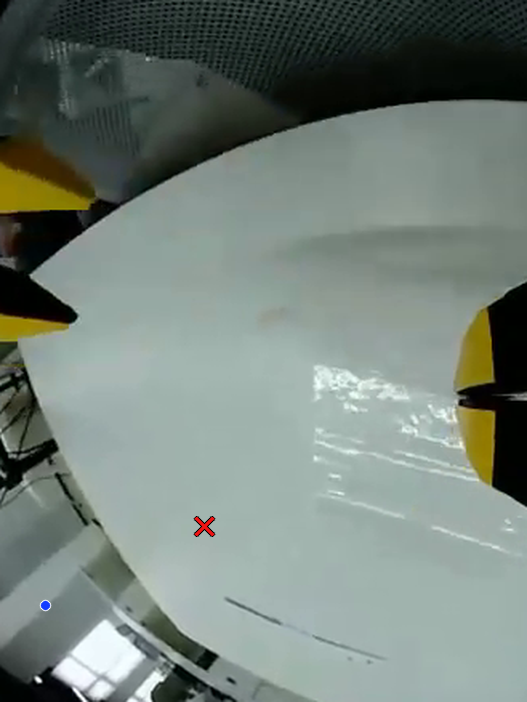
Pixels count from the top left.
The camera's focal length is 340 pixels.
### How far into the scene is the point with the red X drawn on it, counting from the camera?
About 39.1 centimetres.

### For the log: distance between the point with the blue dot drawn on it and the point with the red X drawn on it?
About 439.7 centimetres.

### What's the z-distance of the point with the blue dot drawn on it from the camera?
About 260.9 centimetres.

